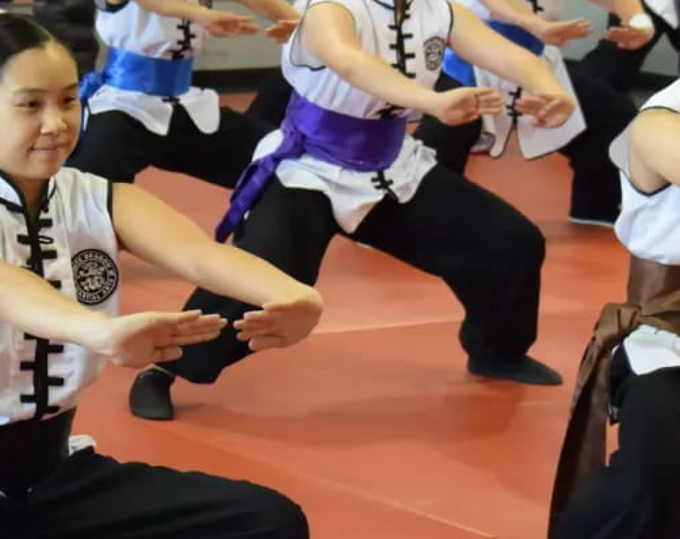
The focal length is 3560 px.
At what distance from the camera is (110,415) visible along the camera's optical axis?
762 centimetres

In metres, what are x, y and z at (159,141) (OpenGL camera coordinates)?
(-0.46, 0.33, -9.15)

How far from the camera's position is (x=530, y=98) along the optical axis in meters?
6.67

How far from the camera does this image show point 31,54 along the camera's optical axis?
456 cm

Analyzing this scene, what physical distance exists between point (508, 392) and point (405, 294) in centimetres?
161

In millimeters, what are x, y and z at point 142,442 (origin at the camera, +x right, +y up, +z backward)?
(-406, -356, -7328)

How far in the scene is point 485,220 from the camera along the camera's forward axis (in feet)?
25.7

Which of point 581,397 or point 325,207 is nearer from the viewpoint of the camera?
point 581,397

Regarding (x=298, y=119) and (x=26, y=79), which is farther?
(x=298, y=119)

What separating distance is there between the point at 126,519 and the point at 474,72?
20.7ft

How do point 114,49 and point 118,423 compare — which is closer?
point 118,423

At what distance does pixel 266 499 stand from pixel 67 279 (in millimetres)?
400

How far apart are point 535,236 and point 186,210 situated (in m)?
3.61

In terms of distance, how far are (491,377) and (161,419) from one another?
1.00 meters

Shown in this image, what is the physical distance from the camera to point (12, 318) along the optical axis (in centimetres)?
418

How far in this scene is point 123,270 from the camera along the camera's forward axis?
32.5 ft

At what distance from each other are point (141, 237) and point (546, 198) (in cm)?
759

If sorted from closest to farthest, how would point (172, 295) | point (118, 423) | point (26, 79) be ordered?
point (26, 79), point (118, 423), point (172, 295)

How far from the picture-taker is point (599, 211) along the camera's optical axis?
11383mm

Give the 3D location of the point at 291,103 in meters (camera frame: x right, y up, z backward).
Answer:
(-0.11, 0.37, -7.97)

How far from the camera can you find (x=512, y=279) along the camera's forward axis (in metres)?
7.94

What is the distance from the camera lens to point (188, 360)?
24.9ft

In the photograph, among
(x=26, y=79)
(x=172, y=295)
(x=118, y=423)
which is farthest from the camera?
(x=172, y=295)
